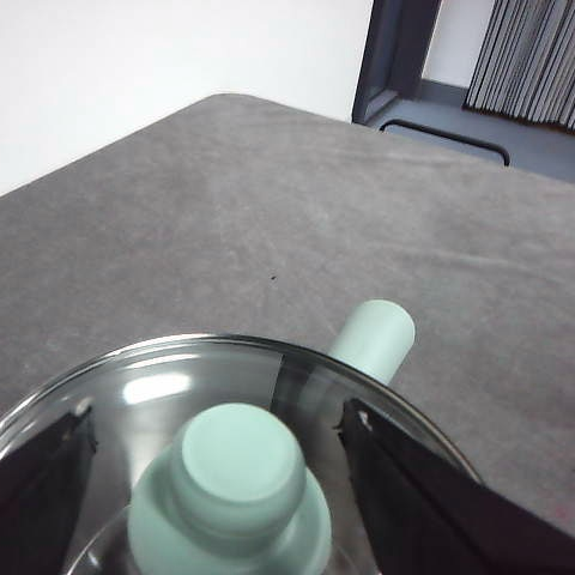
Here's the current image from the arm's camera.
Compared with the fingertips, the knob at [234, 460] sits off to the side by 0.2 cm right.
In end-effector coordinates, the vertical delta from the gripper's pointing axis to the knob at [234, 460] is 0.6 cm down.
